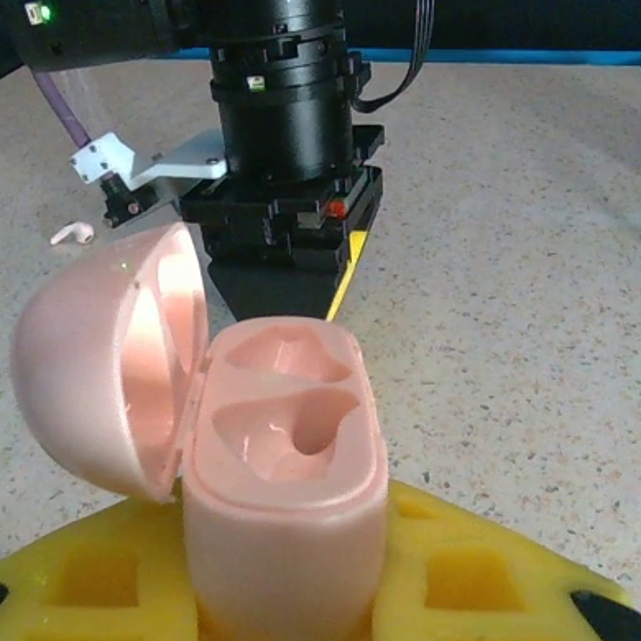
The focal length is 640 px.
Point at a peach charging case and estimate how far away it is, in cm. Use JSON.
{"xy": [262, 411], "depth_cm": 6.9}
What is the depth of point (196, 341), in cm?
8.2
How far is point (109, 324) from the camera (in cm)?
5.9
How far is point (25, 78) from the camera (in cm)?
76.7
